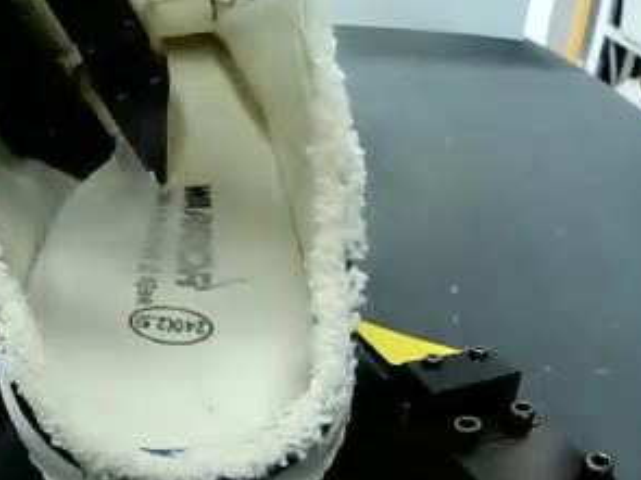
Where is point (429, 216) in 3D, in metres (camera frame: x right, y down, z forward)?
(0.045, -0.009, 0.186)

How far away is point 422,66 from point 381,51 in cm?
3.7

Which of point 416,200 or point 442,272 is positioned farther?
point 416,200

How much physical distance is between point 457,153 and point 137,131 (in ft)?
0.543

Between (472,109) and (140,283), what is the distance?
24.6 cm

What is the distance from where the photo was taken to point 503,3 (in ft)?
1.392

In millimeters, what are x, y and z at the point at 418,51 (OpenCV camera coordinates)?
(89, -151, 357)

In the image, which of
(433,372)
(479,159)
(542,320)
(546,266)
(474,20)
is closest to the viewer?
(433,372)

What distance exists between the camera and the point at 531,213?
7.85 inches

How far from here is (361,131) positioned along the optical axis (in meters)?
0.233

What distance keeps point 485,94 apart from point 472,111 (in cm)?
4.1

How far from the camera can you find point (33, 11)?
92mm

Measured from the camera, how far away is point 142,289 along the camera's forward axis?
0.328ft

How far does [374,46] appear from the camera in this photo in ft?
1.136

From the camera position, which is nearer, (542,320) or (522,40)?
(542,320)

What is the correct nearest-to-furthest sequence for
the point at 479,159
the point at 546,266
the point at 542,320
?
the point at 542,320, the point at 546,266, the point at 479,159

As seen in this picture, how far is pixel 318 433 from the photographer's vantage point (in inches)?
2.97

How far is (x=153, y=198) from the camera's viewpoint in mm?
123

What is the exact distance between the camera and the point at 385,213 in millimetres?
183

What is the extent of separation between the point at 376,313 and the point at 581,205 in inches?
5.61

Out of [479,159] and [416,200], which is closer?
[416,200]

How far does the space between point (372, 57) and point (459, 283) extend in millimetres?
224

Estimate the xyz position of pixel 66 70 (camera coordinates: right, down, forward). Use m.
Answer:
(-0.070, -0.047, 0.108)
